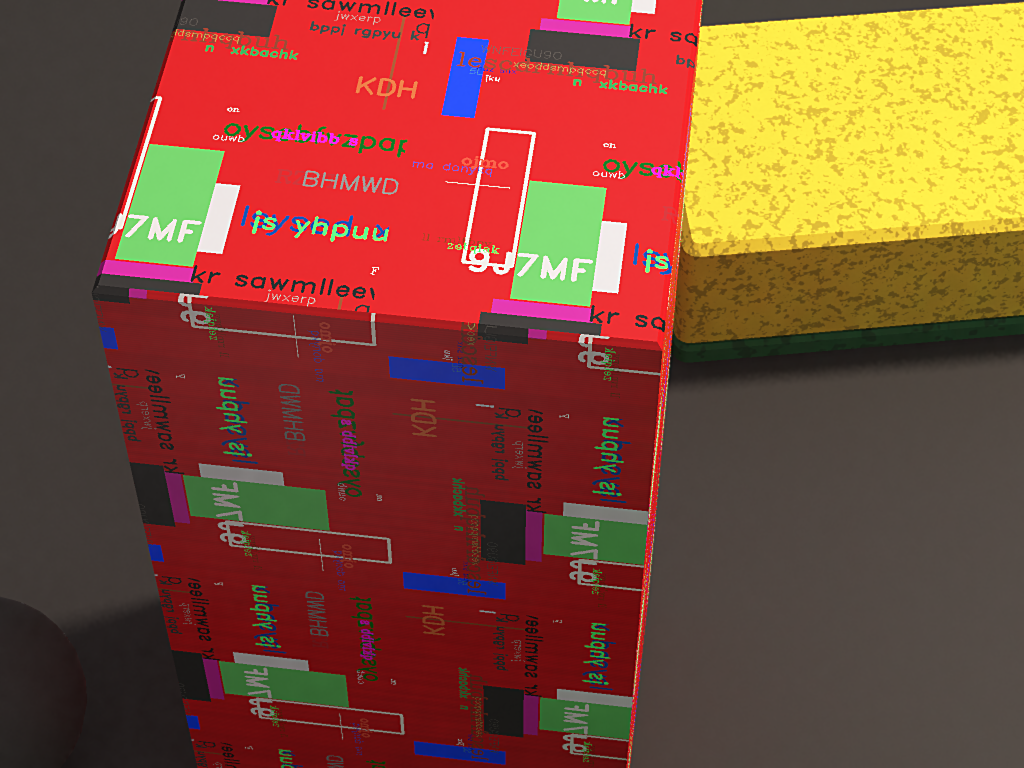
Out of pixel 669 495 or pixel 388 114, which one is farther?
pixel 669 495

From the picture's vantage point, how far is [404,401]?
1.033 ft

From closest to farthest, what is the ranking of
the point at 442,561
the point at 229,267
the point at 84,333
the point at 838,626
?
1. the point at 229,267
2. the point at 442,561
3. the point at 838,626
4. the point at 84,333

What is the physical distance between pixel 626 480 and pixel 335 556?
0.05 m

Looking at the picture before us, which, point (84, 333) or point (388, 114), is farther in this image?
point (84, 333)

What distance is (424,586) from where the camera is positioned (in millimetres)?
352

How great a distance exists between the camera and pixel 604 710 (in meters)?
0.38

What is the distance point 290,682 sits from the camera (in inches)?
14.99

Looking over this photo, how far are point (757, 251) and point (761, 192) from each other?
1.5cm

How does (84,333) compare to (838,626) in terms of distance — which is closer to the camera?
(838,626)

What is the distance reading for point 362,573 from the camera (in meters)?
0.35

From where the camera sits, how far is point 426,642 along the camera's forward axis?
36.5 centimetres

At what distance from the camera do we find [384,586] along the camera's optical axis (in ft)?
1.16

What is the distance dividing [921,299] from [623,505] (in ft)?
0.65

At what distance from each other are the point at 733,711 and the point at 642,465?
0.513 feet

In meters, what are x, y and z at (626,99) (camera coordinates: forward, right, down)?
(0.325, 0.016, -0.040)

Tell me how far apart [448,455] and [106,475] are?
192 mm

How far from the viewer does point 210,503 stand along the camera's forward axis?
1.120 feet

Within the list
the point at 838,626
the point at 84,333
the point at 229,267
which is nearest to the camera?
the point at 229,267

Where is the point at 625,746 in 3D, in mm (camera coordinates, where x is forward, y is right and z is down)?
(383, 19, 60)

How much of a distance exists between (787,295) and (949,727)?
10.0 cm

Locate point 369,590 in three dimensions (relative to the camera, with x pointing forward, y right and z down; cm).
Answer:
(35.5, -2.2, 3.2)

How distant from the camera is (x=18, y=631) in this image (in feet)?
1.42
